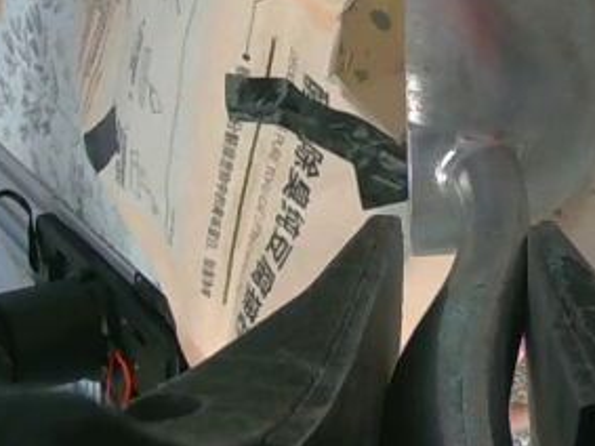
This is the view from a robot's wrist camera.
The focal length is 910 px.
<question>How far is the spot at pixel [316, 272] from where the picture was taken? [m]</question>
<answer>roughly 0.298 meters</answer>
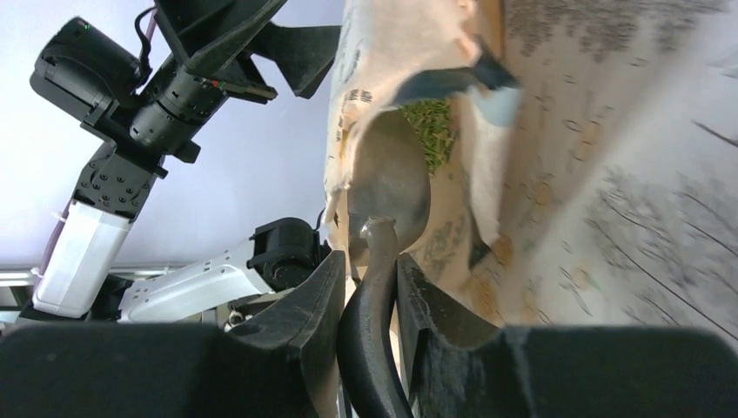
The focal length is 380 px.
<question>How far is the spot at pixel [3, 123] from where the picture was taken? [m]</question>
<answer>roughly 0.628 meters</answer>
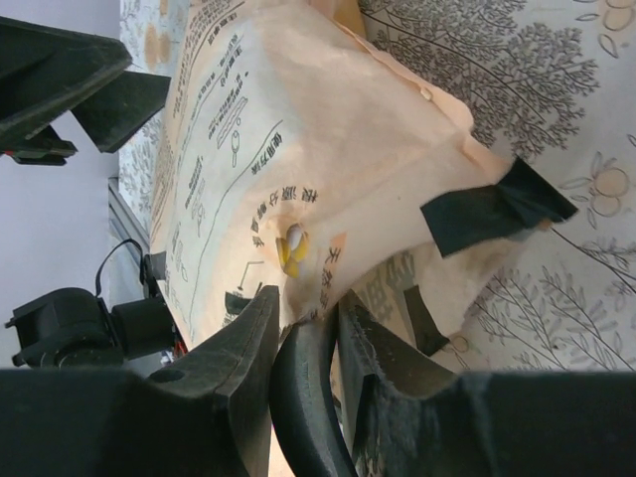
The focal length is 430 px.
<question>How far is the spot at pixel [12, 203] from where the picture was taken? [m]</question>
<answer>roughly 0.607 meters</answer>
